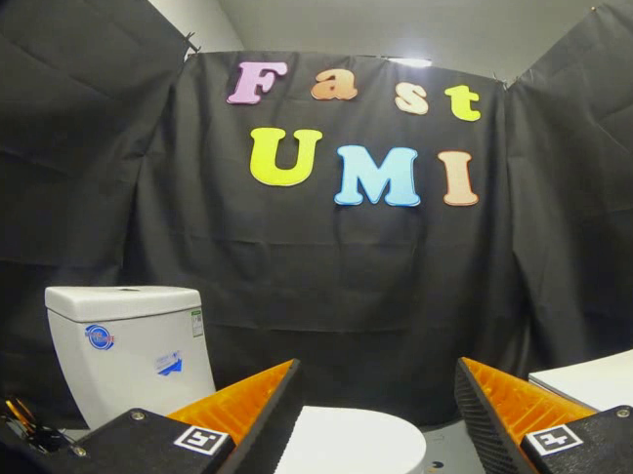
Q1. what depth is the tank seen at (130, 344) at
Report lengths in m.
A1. approximately 0.44 metres

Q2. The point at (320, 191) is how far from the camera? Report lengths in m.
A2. approximately 1.34 metres

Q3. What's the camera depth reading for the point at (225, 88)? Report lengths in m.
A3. approximately 1.52 metres

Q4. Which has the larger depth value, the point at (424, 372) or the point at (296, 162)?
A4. the point at (296, 162)

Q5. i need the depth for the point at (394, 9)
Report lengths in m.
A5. approximately 2.25 metres

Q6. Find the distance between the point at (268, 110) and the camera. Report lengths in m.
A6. approximately 1.48 metres

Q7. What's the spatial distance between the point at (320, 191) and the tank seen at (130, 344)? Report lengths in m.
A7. approximately 1.04 metres

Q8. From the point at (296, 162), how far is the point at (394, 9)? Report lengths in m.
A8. approximately 2.40 metres

